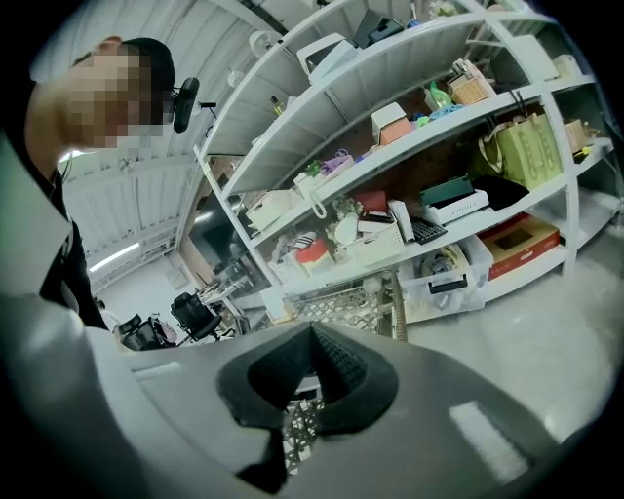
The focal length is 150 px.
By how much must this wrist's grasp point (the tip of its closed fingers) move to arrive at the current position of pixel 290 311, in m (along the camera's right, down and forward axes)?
(-0.075, 0.188, 0.428)

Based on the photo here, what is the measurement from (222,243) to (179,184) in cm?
193.9

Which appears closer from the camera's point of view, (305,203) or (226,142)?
(305,203)

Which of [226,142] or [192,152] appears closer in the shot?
[226,142]

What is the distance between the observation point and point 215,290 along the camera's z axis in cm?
231.0

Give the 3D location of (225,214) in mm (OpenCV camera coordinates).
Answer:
(-809, -318, 1258)

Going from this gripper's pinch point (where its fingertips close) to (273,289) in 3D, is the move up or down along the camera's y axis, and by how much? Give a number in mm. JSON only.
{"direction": "down", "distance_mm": 110}

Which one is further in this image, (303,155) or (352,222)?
(303,155)

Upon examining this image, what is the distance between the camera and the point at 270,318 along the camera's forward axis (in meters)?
0.554

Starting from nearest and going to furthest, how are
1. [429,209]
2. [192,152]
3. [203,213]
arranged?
[429,209]
[203,213]
[192,152]

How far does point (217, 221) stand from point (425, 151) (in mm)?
1897

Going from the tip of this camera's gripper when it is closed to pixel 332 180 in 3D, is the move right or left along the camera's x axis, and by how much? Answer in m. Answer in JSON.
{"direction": "right", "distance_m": 0.099}

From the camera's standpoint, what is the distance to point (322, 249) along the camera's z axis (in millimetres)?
846

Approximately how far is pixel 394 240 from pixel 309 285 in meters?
0.574

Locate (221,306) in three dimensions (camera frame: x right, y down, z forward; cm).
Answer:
(-182.1, 118.2, 261.1)

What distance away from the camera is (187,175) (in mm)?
2002

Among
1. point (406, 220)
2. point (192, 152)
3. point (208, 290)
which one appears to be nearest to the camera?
point (406, 220)

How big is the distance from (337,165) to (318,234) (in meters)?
0.496

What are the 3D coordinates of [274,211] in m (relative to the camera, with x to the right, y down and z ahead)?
(-0.202, -0.205, 0.776)

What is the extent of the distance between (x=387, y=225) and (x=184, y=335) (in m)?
3.421

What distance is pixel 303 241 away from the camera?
96.3cm

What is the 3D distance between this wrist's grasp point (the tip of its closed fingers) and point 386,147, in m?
0.627

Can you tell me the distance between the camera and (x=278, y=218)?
80.4 centimetres

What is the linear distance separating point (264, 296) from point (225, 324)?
279.1 centimetres

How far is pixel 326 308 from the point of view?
492mm

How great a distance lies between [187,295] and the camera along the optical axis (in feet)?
6.530

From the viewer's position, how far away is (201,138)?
152.3 centimetres
